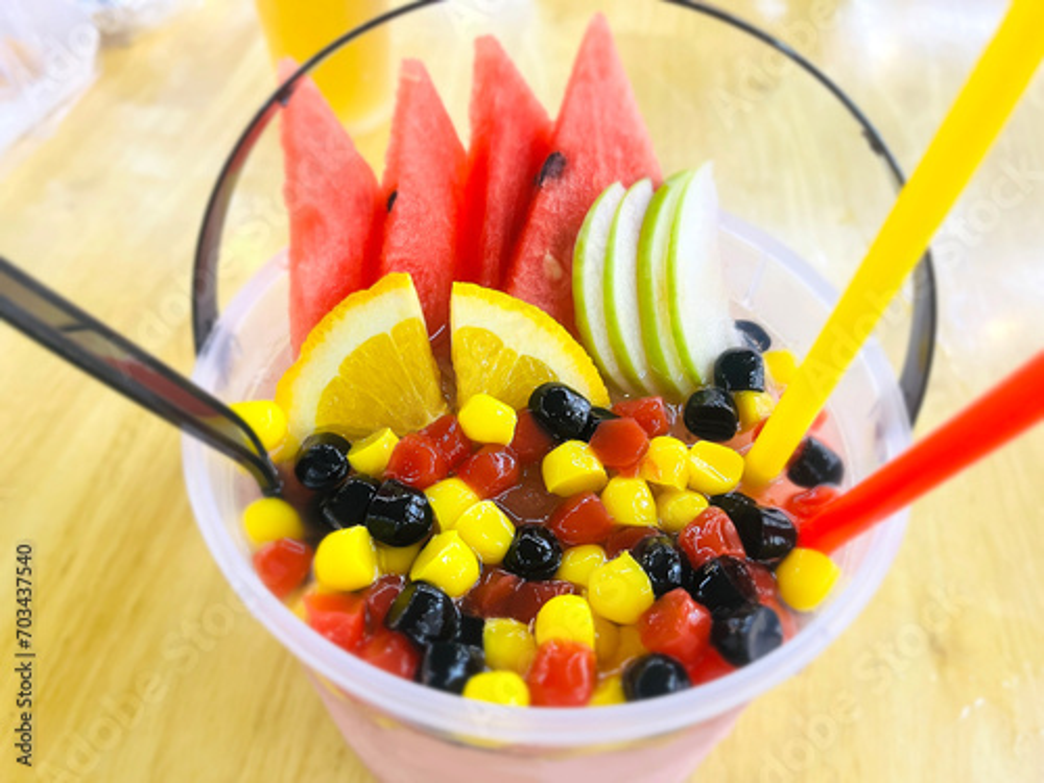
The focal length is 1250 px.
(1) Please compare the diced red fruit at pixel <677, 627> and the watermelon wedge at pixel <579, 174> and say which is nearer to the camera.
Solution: The diced red fruit.
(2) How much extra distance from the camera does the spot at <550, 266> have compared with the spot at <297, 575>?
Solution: ~1.6 inches.
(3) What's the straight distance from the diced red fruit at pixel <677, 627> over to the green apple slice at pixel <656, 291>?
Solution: ~3.3 inches.
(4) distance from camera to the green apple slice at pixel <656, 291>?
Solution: ~11.6 inches.
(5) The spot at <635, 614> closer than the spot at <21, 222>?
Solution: Yes.
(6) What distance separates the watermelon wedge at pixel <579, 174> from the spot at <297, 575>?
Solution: ~4.8 inches.
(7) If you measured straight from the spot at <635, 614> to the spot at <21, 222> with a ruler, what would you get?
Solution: ~10.1 inches.
